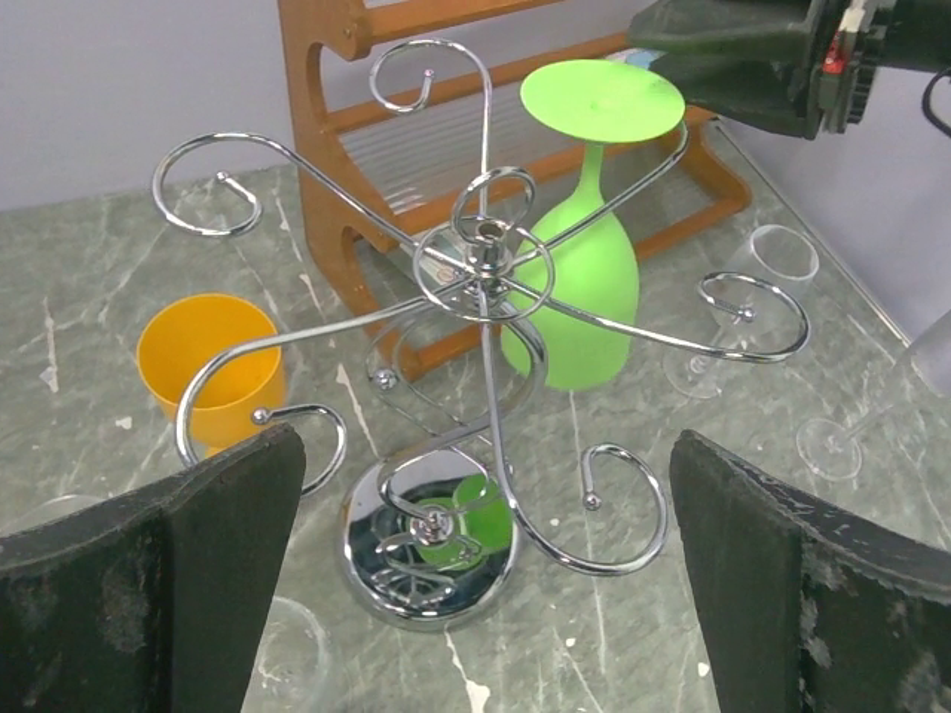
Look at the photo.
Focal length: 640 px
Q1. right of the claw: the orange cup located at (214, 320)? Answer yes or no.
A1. No

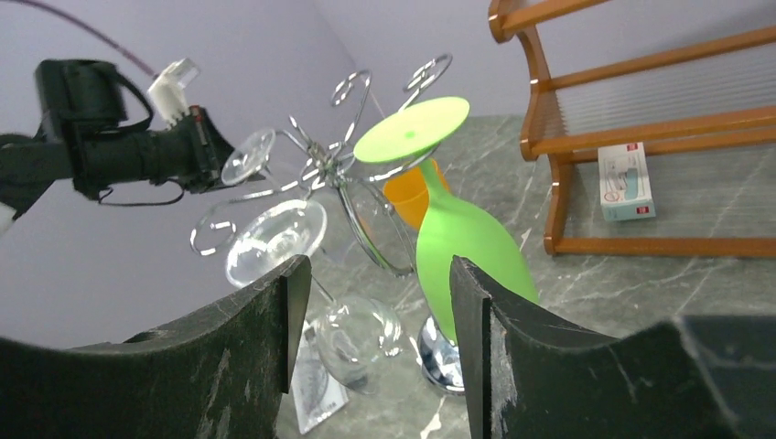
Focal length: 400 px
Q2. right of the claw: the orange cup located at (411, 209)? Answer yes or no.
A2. Yes

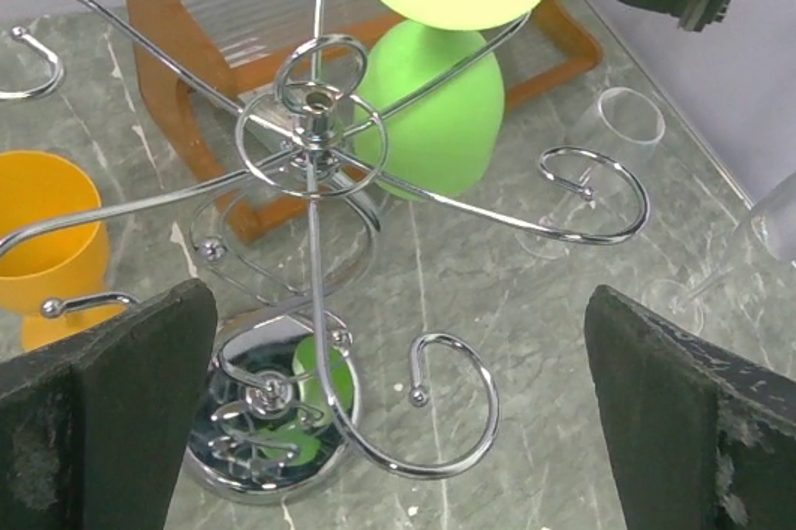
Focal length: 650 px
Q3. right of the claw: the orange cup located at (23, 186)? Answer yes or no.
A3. No

